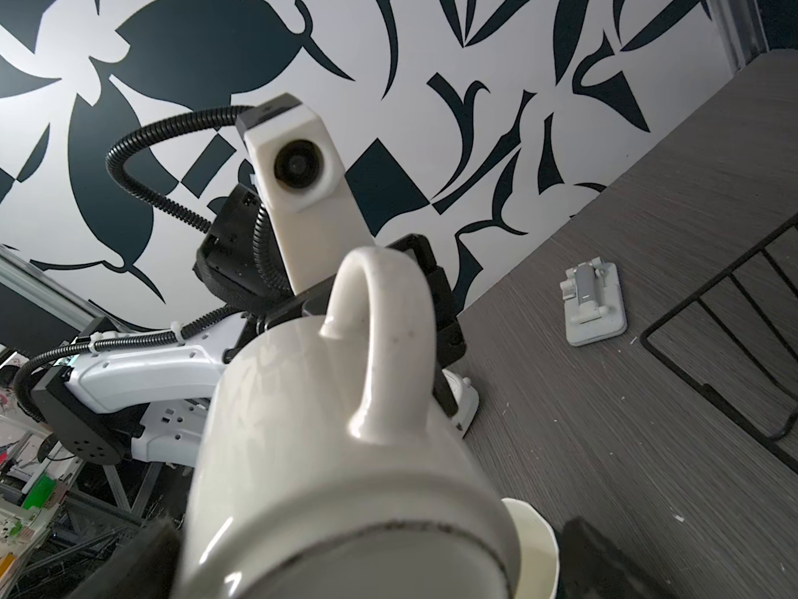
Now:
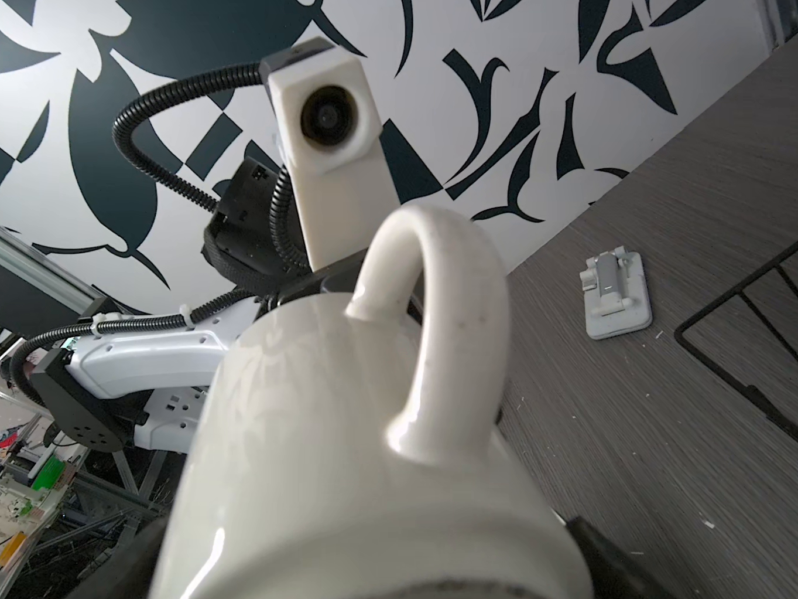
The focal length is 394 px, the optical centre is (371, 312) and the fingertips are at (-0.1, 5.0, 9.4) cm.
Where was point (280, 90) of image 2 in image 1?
[254, 147]
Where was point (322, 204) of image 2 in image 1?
[298, 237]
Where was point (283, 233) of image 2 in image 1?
[266, 261]
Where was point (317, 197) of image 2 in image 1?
[292, 231]
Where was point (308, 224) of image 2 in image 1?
[287, 254]
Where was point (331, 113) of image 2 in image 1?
[300, 161]
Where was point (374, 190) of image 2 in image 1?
[343, 223]
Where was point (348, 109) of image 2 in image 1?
[315, 158]
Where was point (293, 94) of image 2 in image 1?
[266, 150]
